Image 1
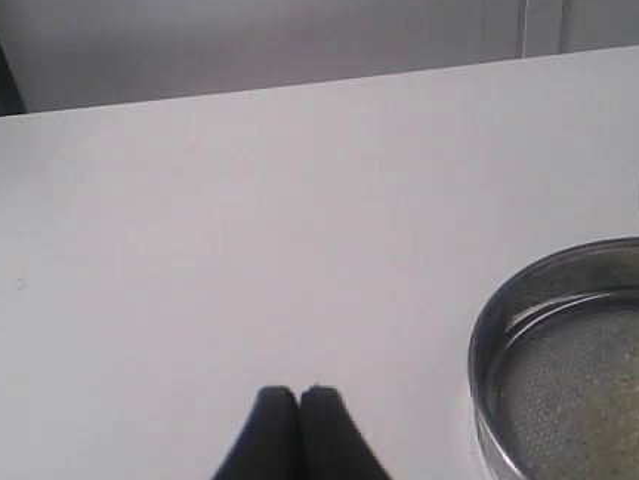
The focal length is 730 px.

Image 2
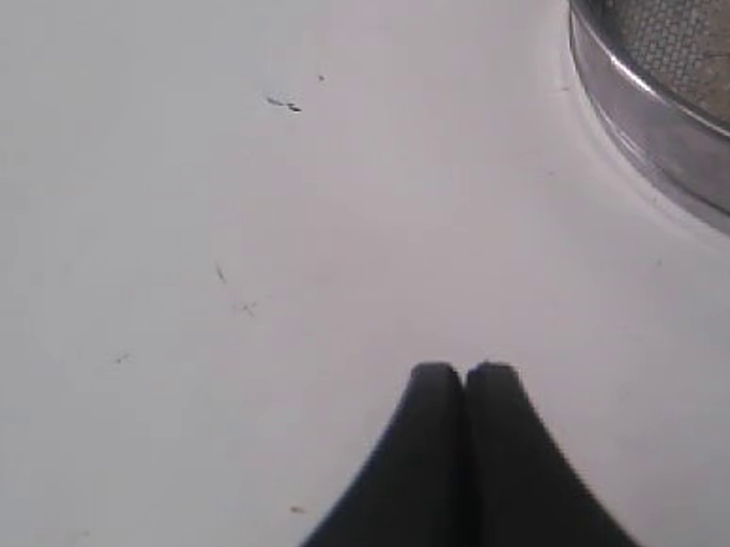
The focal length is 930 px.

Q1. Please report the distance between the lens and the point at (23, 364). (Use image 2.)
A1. 272 mm

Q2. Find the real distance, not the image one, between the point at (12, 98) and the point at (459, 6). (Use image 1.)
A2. 558 mm

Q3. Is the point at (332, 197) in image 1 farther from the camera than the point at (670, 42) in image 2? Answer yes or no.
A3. Yes

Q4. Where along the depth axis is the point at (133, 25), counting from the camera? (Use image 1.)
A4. 858 mm

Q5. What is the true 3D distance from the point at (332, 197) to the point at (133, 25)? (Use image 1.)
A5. 418 mm

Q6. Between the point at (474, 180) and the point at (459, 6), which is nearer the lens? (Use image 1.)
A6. The point at (474, 180)

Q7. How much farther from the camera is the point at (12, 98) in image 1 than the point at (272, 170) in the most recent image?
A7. 610 mm

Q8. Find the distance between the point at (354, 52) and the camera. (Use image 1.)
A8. 887 mm

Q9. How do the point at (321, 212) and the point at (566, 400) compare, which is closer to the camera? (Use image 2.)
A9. The point at (566, 400)

